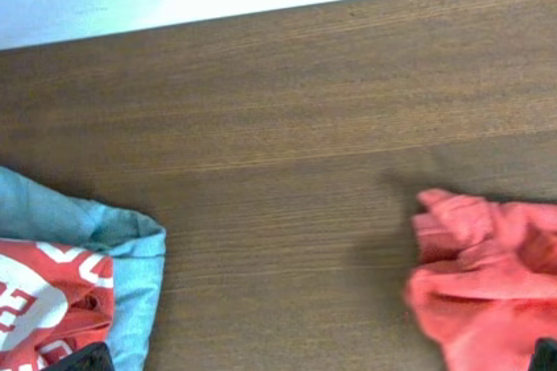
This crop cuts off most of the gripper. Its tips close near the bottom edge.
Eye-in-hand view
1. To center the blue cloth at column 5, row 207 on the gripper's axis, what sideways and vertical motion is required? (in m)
left by 0.27 m; down by 0.08 m
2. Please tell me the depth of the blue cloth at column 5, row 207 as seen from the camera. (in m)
approx. 0.36 m
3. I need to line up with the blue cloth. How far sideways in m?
left by 0.27 m
